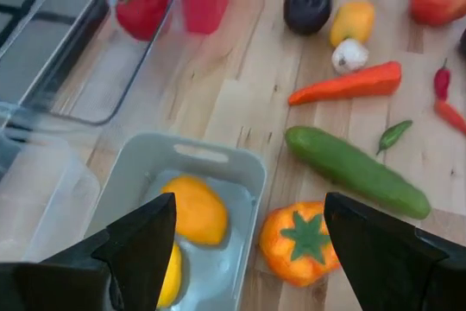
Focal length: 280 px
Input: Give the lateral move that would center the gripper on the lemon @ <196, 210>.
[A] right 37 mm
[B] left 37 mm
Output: B
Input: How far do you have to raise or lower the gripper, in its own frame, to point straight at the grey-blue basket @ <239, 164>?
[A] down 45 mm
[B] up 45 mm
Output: A
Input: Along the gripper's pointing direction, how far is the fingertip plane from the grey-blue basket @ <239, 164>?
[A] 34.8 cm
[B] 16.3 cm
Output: B
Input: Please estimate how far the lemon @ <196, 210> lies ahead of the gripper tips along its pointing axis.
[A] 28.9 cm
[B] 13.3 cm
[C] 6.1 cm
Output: B
